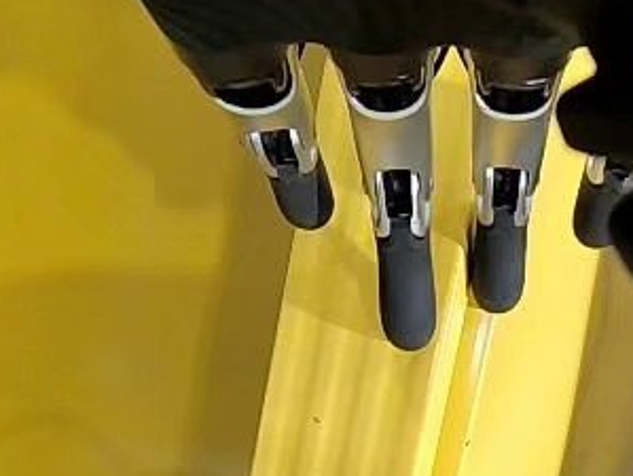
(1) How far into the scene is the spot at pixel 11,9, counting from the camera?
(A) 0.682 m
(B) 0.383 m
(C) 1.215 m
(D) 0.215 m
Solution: (B) 0.383 m
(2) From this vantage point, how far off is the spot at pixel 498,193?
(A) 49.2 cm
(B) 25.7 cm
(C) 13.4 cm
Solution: (C) 13.4 cm
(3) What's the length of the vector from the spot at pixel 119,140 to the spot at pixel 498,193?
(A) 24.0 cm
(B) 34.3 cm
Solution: (B) 34.3 cm
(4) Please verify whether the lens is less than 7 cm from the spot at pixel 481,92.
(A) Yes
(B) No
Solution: (B) No
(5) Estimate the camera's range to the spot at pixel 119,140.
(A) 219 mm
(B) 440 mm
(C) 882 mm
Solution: (B) 440 mm
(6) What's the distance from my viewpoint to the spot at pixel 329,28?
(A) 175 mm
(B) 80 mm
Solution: (B) 80 mm
